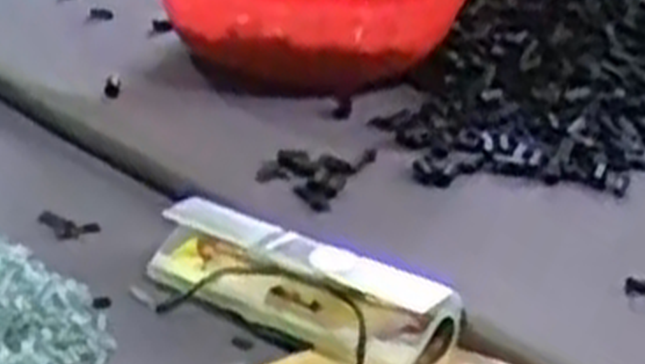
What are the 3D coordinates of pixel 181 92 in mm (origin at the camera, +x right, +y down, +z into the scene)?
(-91, -58, 870)

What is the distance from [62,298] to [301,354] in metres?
0.116

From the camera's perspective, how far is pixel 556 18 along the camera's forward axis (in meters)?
0.877

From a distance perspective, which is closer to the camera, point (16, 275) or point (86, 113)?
point (16, 275)

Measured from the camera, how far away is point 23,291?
61.9cm

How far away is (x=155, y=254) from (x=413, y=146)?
190 mm

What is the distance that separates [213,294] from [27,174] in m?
0.176

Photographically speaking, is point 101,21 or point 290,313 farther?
point 101,21

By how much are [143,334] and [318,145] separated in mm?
199

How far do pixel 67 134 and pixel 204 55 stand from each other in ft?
0.400

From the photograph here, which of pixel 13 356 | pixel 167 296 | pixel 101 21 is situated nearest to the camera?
pixel 13 356

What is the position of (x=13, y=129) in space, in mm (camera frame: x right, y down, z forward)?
(-191, -33, 822)

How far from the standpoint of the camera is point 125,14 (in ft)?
3.320

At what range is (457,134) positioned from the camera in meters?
0.800

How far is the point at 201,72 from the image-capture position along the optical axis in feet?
2.940

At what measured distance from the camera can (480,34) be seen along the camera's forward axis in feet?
2.925

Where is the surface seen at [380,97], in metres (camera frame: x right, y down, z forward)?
(0.036, -0.053, 0.850)

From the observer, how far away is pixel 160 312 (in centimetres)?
64.7

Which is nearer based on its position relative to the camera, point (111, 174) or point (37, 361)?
point (37, 361)

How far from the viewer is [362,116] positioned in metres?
0.836

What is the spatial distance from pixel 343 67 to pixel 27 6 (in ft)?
0.913

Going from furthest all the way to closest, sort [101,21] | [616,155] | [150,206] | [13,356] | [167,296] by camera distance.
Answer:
1. [101,21]
2. [616,155]
3. [150,206]
4. [167,296]
5. [13,356]

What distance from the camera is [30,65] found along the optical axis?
0.875 metres
